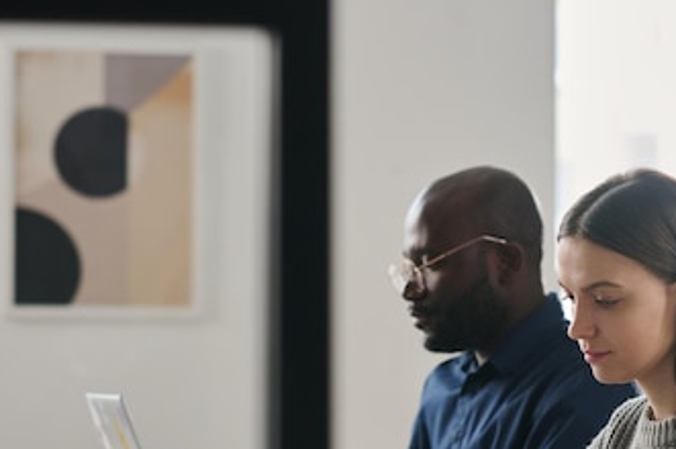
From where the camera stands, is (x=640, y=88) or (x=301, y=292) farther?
(x=640, y=88)

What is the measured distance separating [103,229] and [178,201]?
0.23 metres

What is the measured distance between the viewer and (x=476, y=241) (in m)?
3.34

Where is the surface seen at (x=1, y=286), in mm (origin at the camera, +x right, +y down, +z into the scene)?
(-920, 171, 5060)

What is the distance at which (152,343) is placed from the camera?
5.16m

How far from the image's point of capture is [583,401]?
3054 mm

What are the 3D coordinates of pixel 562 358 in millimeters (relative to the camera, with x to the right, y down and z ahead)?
(391, 233, 3184)

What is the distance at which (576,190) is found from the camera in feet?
18.5

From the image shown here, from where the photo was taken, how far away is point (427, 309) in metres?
3.33

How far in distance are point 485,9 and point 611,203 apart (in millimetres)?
3016

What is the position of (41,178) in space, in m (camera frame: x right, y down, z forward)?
(-0.81, -0.13, 5.11)

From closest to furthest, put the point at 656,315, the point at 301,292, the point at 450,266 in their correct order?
the point at 301,292
the point at 656,315
the point at 450,266

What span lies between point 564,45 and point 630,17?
8.7 inches

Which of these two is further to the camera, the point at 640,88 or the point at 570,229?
the point at 640,88

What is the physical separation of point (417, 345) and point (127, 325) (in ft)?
2.74

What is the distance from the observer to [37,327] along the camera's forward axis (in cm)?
508

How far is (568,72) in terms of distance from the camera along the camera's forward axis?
18.7ft

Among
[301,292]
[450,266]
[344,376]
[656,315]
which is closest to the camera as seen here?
[301,292]

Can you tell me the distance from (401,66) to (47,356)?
4.29 ft

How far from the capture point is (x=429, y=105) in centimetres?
535

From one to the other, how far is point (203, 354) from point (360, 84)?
899 millimetres

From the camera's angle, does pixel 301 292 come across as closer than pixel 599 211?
Yes

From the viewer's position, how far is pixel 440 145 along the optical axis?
5.34m
